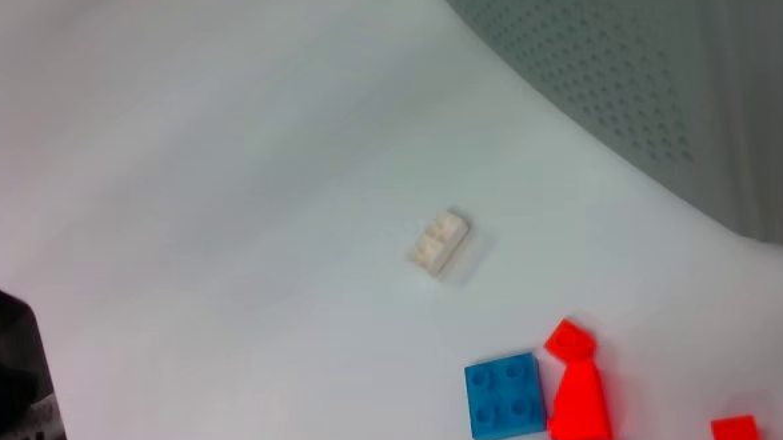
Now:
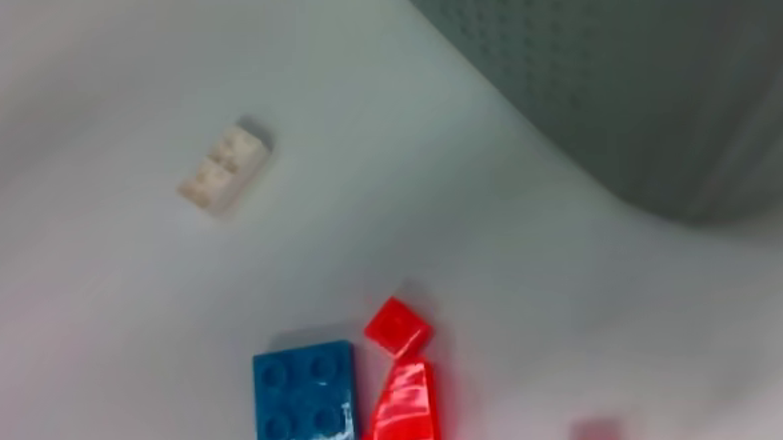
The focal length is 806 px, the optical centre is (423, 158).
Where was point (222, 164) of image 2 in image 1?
[435, 238]
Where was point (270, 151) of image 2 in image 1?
[469, 227]
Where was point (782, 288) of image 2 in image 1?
out of view
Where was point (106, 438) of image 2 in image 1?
[362, 434]
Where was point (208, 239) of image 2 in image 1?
[428, 292]
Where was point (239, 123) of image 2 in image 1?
[448, 211]
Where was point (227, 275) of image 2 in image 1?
[443, 316]
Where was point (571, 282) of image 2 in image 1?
[706, 303]
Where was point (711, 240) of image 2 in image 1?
out of view
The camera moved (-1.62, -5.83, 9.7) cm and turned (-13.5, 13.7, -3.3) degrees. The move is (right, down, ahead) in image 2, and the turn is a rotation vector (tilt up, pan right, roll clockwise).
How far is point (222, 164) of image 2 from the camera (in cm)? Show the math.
Match in image 1: (435, 238)
Lens distortion: small
With the camera's turn undone = (435, 238) rotated by (13.5, -13.7, 3.3) degrees = (239, 41)
Parallax in y = 41 - 164 = -123 px
Pixels from centre = 41 - 158 = -117 px
Depth = (focal length · move down - pixels from centre · move ahead) / parallax = (806 · (-5.83) - (-117) · 9.7) / (-123) = (-4698.98 - (-1134.9)) / (-123) = -3564.08 / (-123) = 29.0 cm
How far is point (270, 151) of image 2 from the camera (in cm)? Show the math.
Match in image 1: (469, 227)
Lens distortion: small
With the camera's turn undone = (469, 227) rotated by (13.5, -13.7, 3.3) degrees = (275, 32)
Parallax in y = 32 - 151 = -119 px
Pixels from centre = 32 - 158 = -126 px
Depth = (focal length · move down - pixels from centre · move ahead) / parallax = (806 · (-5.83) - (-126) · 9.7) / (-119) = (-4698.98 - (-1222.2)) / (-119) = -3476.78 / (-119) = 29.2 cm
